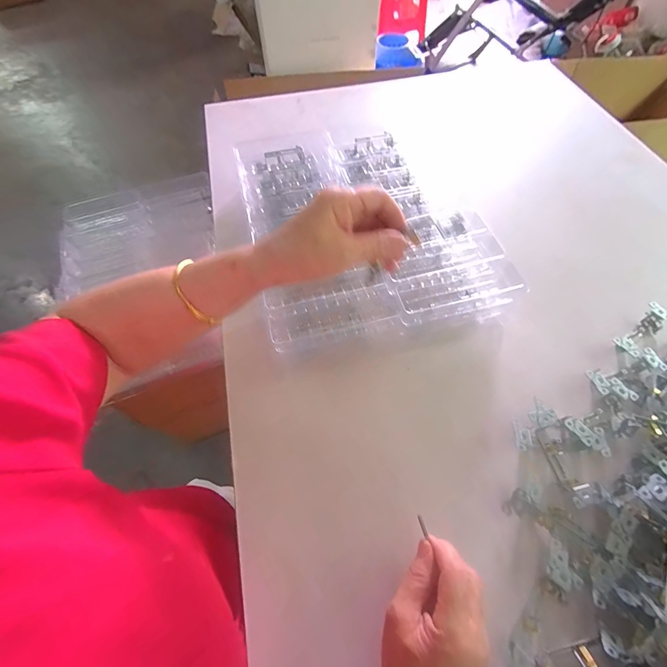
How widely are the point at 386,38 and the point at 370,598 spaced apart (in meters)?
2.724

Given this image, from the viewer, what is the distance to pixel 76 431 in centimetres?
25.7

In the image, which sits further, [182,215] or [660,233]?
[182,215]

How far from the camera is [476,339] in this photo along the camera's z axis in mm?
484

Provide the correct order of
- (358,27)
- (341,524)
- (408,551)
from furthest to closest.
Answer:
(358,27) → (341,524) → (408,551)

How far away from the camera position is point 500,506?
382 millimetres

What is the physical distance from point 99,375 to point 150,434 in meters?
0.869

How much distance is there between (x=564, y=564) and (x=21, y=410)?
1.593 ft

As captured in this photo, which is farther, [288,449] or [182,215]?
[182,215]

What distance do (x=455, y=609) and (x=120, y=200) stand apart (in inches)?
38.39

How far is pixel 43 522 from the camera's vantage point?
20.3 centimetres

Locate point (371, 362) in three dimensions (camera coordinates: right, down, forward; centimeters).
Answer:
(5.4, 4.0, 48.0)

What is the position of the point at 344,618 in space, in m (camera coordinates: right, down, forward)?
(0.011, 0.286, 0.340)

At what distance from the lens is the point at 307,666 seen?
1.057ft

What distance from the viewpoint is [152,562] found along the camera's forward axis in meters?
0.231

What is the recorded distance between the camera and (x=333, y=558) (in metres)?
0.385

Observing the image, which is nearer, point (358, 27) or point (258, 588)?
point (258, 588)

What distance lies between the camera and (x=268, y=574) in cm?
38.2

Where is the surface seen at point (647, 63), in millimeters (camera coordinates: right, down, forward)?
(1520, -1307, 1644)

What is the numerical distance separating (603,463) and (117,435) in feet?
3.808

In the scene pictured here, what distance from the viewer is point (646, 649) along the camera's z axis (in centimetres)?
28.9

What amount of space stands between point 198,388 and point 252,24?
2.129 m

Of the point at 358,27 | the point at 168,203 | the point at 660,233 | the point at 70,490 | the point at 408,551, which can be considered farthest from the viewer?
the point at 358,27
